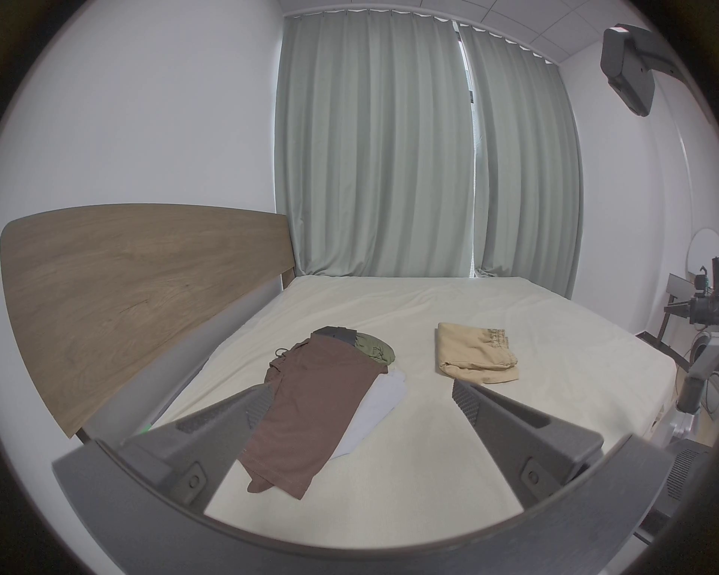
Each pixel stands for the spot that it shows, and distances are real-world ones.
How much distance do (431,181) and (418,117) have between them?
0.50 metres

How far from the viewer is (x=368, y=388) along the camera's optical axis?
16.04 inches

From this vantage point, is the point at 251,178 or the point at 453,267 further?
the point at 453,267

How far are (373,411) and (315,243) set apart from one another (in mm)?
1262

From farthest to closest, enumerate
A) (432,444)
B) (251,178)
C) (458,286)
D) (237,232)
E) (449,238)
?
(449,238) → (458,286) → (251,178) → (237,232) → (432,444)

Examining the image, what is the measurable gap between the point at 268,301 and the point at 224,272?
1.392 feet

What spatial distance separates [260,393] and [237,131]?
4.002 feet

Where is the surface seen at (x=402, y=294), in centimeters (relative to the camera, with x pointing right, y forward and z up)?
(24.3, 109.5, -3.4)

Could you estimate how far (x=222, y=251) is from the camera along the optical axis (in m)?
0.65

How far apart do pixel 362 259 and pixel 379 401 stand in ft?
3.79

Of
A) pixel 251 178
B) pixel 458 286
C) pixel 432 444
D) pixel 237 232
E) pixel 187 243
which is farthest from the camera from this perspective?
pixel 458 286

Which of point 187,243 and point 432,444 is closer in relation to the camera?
point 432,444

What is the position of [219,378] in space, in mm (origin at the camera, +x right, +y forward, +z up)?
(-371, 417, -241)

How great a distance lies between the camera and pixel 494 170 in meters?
1.19

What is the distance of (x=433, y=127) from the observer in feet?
3.75

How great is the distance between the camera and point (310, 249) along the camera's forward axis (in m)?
1.43

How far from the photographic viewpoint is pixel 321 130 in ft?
3.75

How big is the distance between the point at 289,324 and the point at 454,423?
63.1 cm

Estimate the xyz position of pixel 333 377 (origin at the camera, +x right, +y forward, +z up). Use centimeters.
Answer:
(-6.0, 41.4, -20.2)

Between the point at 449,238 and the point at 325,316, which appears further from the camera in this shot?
the point at 449,238

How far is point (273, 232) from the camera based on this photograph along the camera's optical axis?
1.12 metres

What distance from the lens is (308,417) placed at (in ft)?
1.06

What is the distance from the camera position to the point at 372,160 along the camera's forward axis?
3.998 feet
